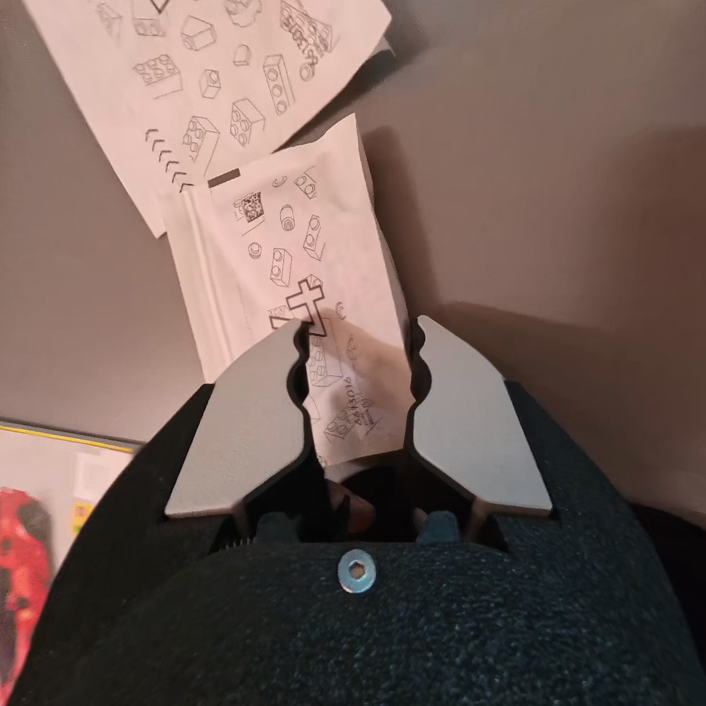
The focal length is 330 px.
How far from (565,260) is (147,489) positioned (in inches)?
6.40

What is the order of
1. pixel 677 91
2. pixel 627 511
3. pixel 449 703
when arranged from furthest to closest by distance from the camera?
pixel 677 91 > pixel 627 511 > pixel 449 703

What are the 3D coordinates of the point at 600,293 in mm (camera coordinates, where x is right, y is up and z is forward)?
(103, 25, 134)

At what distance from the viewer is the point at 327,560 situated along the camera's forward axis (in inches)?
2.06

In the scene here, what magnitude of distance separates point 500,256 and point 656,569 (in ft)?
0.38

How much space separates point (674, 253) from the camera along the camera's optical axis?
0.13 metres

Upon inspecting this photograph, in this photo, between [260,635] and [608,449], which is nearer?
[260,635]

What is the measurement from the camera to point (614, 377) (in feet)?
0.44

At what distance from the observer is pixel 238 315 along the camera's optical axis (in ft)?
0.51

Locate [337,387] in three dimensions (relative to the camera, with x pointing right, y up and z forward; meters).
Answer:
(-0.007, -0.015, 0.148)

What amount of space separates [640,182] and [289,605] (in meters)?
0.18

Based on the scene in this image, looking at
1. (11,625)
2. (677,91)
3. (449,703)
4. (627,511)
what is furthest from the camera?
(11,625)

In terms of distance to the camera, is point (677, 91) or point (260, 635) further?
point (677, 91)

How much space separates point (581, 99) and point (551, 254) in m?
0.07

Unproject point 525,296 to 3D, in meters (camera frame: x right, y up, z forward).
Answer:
(0.074, 0.025, 0.139)

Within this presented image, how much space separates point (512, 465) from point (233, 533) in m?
0.06

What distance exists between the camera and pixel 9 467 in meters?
0.17

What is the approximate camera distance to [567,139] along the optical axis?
5.26 inches

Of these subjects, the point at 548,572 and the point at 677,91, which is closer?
the point at 548,572

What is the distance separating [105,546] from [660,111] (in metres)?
0.23

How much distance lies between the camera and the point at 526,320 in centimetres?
13.9

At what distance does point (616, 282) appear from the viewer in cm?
13.3

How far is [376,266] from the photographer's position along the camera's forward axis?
0.13 meters
